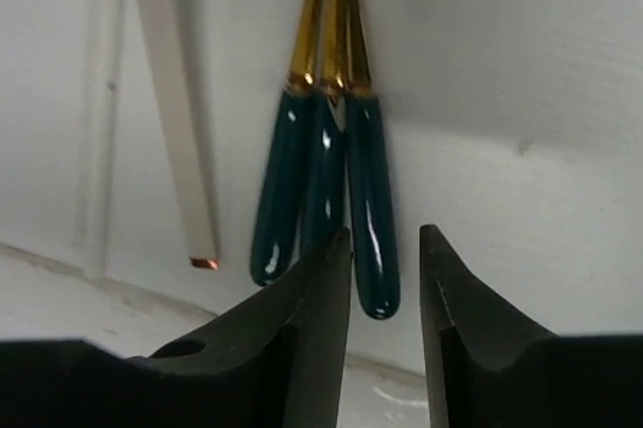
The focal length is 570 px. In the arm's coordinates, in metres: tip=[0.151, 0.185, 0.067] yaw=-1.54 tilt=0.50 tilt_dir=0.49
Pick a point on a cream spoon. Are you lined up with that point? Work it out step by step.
Cream spoon: at (159, 30)
Spot straight below the gripper: (423, 164)
Error right in the picture ~ -0.077 m
Error up in the picture ~ 0.046 m
Picture right, in the arm's axes = (cos(yaw), sin(yaw)) = (cos(-1.54), sin(-1.54)) = (0.031, -1.000)
Picture up, in the arm's axes = (-sin(yaw), cos(yaw)) = (1.000, 0.031)
Move = error right * picture right + error up * picture up = -0.077 * (0.031, -1.000) + 0.046 * (1.000, 0.031) = (0.044, 0.078) m
Target = tip + move = (0.151, 0.185) + (0.044, 0.078) = (0.195, 0.263) m
Distance to move = sqrt(0.044**2 + 0.078**2) = 0.090 m
Lined up (within 0.02 m)? 0.090 >= 0.02, so no
